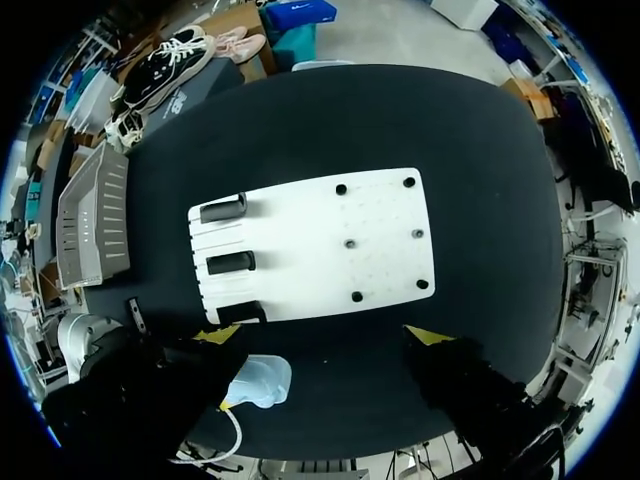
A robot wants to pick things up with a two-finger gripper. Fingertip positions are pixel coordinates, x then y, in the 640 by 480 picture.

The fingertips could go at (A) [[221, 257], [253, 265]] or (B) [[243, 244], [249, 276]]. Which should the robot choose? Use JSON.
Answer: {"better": "B", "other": "too_narrow"}

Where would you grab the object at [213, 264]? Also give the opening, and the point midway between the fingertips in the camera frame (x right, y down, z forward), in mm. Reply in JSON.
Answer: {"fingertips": [[234, 242], [239, 279]], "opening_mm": 44, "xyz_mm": [-102, 12, 232]}

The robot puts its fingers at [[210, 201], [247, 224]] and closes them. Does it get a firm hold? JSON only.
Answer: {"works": false, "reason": "slips"}

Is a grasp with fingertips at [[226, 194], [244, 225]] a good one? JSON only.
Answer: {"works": true}

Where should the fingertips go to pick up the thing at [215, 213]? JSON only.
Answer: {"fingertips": [[228, 194], [232, 228]]}

